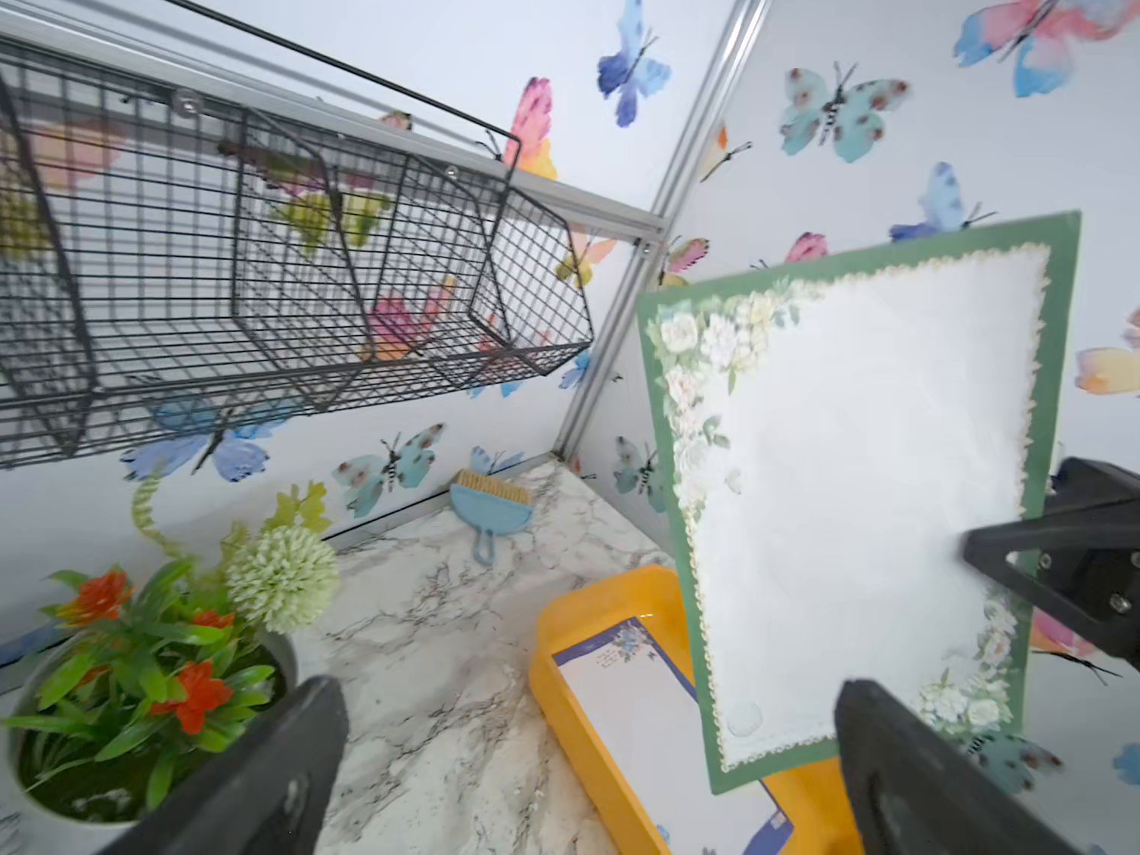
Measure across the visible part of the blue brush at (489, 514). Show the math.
True size ≈ 10.1 cm
Edge pixels: (453, 483), (510, 532)
Size in the image = √((510 − 453)² + (532 − 483)²) = 75 px
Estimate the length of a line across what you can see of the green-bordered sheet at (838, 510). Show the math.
True size ≈ 16.0 cm
Edge pixels: (675, 537), (1046, 477)
Size in the image = √((1046 − 675)² + (537 − 477)²) = 376 px
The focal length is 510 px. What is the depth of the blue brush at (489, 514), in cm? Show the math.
Distance from the camera = focal length × true size / size in the image = 510 × 10.1 / 75 = 68.7 cm
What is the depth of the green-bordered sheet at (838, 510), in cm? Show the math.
Distance from the camera = focal length × true size / size in the image = 510 × 16.0 / 376 = 21.7 cm
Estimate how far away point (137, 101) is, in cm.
25.2
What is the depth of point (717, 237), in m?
0.738
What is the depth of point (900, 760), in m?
0.072
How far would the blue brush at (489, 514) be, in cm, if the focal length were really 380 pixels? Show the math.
Distance from the camera = focal length × true size / size in the image = 380 × 10.1 / 75 = 51.2 cm
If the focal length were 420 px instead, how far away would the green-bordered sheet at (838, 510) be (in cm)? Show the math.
Distance from the camera = focal length × true size / size in the image = 420 × 16.0 / 376 = 17.9 cm
